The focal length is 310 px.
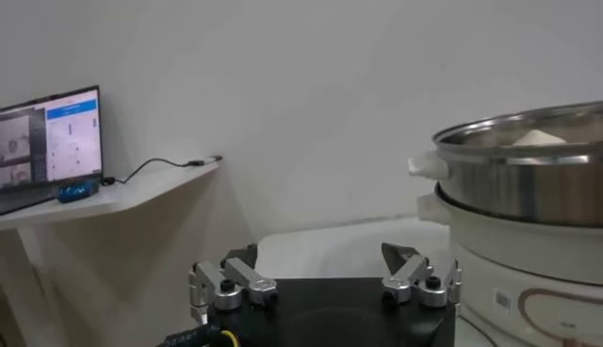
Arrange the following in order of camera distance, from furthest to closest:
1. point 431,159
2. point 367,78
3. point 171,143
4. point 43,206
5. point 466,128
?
point 171,143 → point 367,78 → point 43,206 → point 466,128 → point 431,159

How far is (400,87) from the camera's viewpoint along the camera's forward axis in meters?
0.683

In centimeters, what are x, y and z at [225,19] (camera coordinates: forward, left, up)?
(71.9, 17.7, 37.0)

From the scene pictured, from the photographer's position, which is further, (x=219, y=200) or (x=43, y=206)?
(x=219, y=200)

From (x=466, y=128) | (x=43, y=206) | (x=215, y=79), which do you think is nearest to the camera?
(x=466, y=128)

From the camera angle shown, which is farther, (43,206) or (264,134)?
(264,134)

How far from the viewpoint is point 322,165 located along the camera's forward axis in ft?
2.486

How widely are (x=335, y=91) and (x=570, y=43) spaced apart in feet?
1.521

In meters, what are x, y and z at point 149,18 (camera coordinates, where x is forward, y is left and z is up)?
(0.750, 0.371, 0.389)

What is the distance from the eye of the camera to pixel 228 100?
76.2cm

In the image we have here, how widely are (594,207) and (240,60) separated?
68.7 cm

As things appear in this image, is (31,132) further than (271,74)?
Yes

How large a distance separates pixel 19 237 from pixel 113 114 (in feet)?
1.332

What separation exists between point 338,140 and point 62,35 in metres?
0.766

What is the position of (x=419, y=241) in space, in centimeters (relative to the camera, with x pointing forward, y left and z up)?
(61.9, -23.6, -12.6)

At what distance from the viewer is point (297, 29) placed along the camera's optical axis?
0.696 m

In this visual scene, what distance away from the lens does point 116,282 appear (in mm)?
948

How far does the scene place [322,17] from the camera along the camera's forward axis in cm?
68.0

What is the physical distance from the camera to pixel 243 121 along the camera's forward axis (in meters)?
0.767

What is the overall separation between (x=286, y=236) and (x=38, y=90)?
79.7cm

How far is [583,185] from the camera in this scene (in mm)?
253

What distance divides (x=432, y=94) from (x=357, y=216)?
0.328 m

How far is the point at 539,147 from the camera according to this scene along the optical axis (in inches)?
10.44
